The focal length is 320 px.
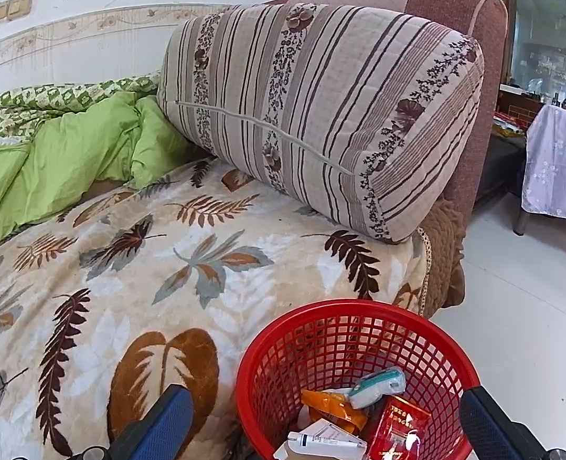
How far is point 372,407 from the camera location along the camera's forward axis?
0.271m

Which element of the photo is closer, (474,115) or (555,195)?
(474,115)

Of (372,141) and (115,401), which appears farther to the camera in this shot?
(372,141)

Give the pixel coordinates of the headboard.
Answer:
[458,24]

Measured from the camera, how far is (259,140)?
59.2 centimetres

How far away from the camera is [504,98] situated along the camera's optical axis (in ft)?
7.322

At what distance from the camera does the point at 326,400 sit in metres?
0.276

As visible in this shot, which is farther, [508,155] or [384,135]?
[508,155]

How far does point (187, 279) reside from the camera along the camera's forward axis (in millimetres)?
380

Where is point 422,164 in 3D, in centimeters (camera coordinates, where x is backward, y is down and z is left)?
(-35.9, -8.5, -16.4)

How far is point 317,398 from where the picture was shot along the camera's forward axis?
0.280m

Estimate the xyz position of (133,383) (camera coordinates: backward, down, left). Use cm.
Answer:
(-24.5, 12.9, 14.0)

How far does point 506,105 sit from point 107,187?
2.983m

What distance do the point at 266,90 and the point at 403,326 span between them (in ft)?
1.471

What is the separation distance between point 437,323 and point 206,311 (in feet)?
2.668

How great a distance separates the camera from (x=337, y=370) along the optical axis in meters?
0.346

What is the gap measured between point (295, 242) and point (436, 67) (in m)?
0.299

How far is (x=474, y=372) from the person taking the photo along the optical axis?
22.6cm
